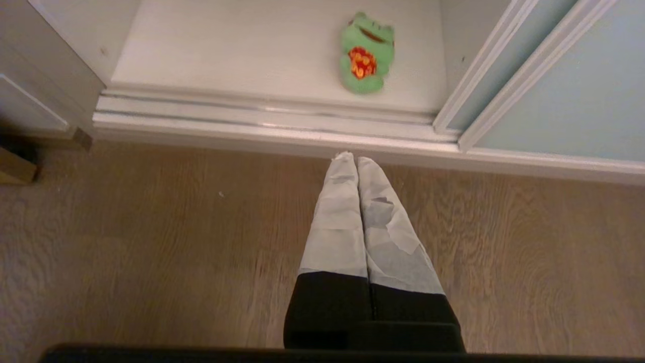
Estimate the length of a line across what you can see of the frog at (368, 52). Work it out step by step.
Actual size: about 11.2 cm
Opposite edges: (342, 51), (393, 54)
Size in the image = sqrt((393 - 342)^2 + (54 - 51)^2) = 51 px
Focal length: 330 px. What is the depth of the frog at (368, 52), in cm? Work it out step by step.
Depth = focal length * actual size / size in the image = 330 * 11.2 / 51 = 72.5 cm
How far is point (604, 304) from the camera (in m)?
0.671
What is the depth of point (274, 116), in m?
0.707
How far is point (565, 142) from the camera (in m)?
0.634
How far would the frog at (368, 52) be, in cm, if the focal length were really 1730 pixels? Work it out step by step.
Depth = focal length * actual size / size in the image = 1730 * 11.2 / 51 = 379.9 cm
